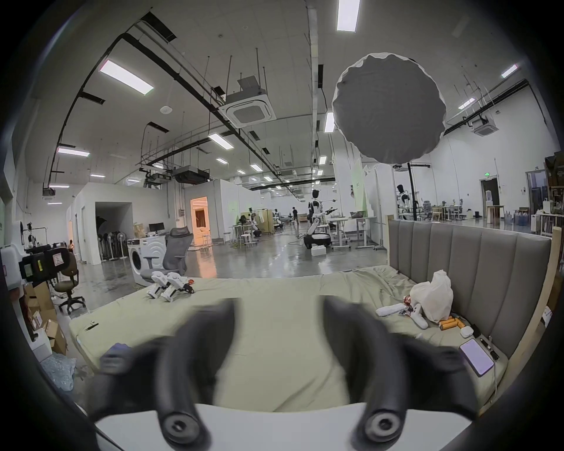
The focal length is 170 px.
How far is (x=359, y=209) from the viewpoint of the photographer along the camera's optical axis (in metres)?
3.880

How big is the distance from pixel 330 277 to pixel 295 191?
6675 mm

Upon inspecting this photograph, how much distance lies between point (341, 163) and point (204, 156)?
20.707 ft

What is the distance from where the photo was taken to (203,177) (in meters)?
6.934

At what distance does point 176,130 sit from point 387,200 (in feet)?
25.777

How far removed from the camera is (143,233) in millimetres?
2221

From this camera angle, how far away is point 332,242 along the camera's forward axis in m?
4.342

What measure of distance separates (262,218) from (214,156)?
12.974 feet

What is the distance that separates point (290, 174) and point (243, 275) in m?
6.007

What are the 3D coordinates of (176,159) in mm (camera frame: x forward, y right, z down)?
(6518, -5052, -3141)

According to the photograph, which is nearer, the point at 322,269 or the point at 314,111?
the point at 322,269

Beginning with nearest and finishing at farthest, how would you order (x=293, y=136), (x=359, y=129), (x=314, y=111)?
1. (x=359, y=129)
2. (x=314, y=111)
3. (x=293, y=136)

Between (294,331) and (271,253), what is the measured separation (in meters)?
3.834

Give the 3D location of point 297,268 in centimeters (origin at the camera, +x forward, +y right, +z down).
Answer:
(292.3, 27.6, 76.0)

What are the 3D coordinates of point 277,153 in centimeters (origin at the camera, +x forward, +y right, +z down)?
(801.3, -23.2, -367.9)

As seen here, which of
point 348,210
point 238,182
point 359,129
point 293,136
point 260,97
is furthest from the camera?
point 238,182

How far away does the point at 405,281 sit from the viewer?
2.484 feet

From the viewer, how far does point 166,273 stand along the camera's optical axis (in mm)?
1633

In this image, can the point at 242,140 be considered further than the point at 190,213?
No

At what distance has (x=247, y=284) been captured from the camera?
3.740 ft

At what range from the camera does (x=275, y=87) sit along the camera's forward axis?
14.013 ft

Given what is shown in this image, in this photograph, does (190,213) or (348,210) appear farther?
(190,213)

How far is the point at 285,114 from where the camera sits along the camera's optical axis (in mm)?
5820
